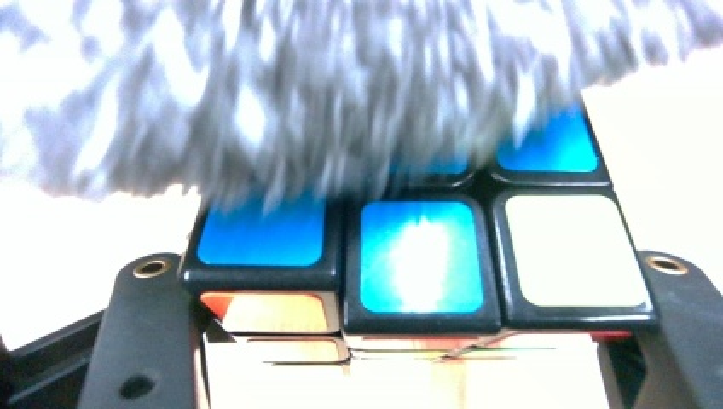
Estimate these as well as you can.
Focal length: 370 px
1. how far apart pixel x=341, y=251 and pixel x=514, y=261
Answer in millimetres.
approx. 29 millimetres
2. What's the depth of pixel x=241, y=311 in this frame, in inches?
approx. 3 inches
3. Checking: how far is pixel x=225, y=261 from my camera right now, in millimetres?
approx. 62 millimetres
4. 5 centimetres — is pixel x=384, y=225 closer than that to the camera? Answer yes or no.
no
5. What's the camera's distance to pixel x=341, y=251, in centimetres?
approx. 6 centimetres
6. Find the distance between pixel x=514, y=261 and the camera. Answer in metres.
approx. 0.06 metres
